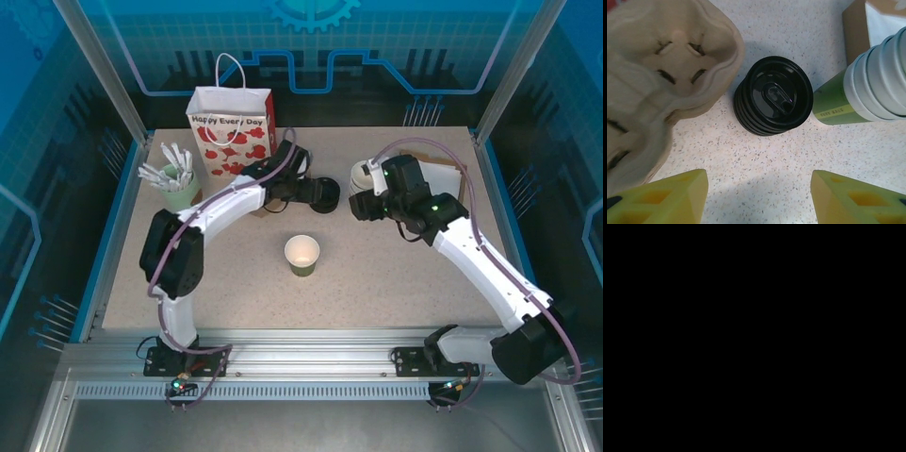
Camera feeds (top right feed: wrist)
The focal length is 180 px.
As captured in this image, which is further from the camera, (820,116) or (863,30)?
(863,30)

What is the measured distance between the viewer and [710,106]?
0.178m

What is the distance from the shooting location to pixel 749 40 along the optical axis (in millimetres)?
302

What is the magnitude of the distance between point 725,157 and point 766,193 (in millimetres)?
75

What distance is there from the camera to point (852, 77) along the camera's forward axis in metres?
0.204

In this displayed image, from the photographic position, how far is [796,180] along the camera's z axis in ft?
0.887

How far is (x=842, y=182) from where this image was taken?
7.4 centimetres

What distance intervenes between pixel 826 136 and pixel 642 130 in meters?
0.265

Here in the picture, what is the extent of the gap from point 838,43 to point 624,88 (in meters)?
0.372

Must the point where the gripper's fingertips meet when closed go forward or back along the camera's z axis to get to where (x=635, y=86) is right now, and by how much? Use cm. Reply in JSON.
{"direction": "forward", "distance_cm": 4.5}

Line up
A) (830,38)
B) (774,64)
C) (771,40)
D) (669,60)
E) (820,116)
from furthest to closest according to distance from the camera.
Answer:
(830,38) > (771,40) > (820,116) > (774,64) > (669,60)

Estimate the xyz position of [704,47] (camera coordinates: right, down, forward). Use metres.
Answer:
(-0.057, -0.070, 0.197)

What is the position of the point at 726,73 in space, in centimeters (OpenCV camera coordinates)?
(-2.7, -3.4, 16.4)

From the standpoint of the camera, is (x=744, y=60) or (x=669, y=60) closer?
(x=669, y=60)

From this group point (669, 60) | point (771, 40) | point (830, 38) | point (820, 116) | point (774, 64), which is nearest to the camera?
point (669, 60)

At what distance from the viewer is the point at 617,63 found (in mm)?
142

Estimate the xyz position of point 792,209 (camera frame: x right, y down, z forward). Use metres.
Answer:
(0.052, 0.140, 0.259)

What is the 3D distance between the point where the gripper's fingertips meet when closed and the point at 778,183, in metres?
0.184

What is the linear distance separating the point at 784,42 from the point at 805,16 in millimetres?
85

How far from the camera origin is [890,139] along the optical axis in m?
0.351

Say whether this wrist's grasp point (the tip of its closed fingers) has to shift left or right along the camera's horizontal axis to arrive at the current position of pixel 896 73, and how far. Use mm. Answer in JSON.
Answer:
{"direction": "right", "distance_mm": 121}

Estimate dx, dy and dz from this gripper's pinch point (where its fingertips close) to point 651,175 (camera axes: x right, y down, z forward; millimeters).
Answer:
(-87, 18, 54)

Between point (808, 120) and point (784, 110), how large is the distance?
0.297 feet

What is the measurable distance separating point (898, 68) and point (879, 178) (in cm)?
24.6

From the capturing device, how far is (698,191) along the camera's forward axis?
3.18 inches

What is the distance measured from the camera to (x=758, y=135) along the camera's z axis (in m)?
0.253

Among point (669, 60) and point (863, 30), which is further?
point (863, 30)
